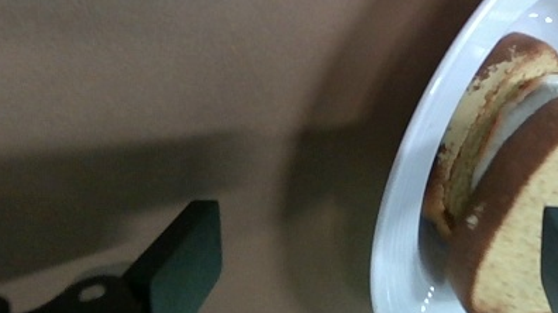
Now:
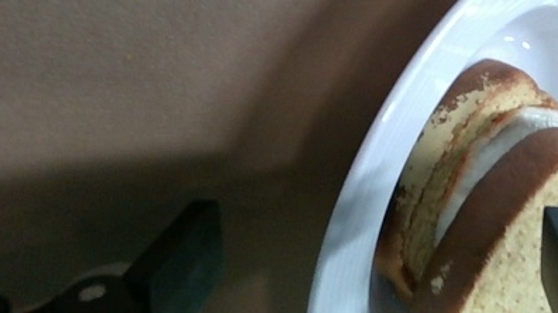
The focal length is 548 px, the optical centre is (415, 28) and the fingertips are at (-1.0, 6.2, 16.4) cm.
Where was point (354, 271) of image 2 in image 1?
[406, 217]
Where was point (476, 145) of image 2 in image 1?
[506, 109]
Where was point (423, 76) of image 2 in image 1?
[462, 55]
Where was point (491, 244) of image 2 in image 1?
[516, 190]
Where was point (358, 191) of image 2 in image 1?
[409, 153]
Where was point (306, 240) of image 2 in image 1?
[371, 184]
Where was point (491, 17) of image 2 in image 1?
[518, 0]
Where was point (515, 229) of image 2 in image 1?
[537, 178]
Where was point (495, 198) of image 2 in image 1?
[520, 153]
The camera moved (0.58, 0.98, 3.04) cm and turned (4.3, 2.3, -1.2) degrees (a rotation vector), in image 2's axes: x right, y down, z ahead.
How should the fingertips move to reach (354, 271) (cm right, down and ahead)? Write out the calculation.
Match in image 1: (406, 217)
Lens distortion: small
Without the rotation = (406, 217) rotated by (-4.3, -2.3, 1.2) degrees = (379, 264)
Shift in x = 379 - 354 = 25 px
Pixels from centre = 379 - 415 = -36 px
Depth = (focal length · move right - pixels from centre · move ahead) / shift = (548 · 0.58 - (-36) · 3.04) / 25 = (317.84 - (-109.44)) / 25 = 427.28 / 25 = 17.1 cm
Right of the camera = (x - centre x) · depth / focal length = (354 - 415) · 17.1 / 548 = -1.9 cm
Down from the camera = (y - centre y) · depth / focal length = (271 - 28) · 17.1 / 548 = 7.6 cm
From the fingertips = (right, down, depth) - fingertips = (-1.9, 7.6, 17.1) - (-1.0, 6.2, 16.4) = (-0.9, 1.4, 0.7) cm
Between the fingers? maybe
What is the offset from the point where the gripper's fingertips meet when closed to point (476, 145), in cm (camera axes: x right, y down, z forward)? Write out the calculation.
Match in image 1: (506, 109)
Lens distortion: small
Without the rotation = (506, 109) rotated by (-4.3, -2.3, 1.2) degrees = (482, 153)
Shift in y = 153 - 145 = 8 px, too small to triangulate
Depth ≈ 20.9 cm
Right of the camera = (x - centre x) · depth / focal length = (476 - 415) · 20.9 / 548 = 2.3 cm
Down from the camera = (y - centre y) · depth / focal length = (145 - 28) · 20.9 / 548 = 4.5 cm
From the fingertips = (right, down, depth) - fingertips = (2.3, 4.5, 20.9) - (-1.0, 6.2, 16.4) = (3.3, -1.7, 4.5) cm
Between the fingers? no
